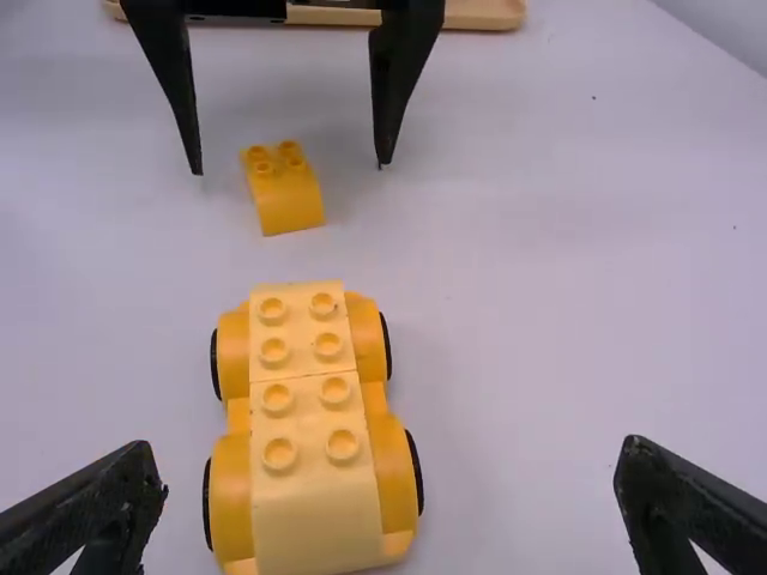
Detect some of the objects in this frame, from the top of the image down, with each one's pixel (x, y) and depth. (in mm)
- small yellow toy block: [284, 187], 227 mm
- small yellow toy block: [300, 330], 149 mm
- yellow toy car: [313, 472], 121 mm
- small yellow toy block: [315, 494], 118 mm

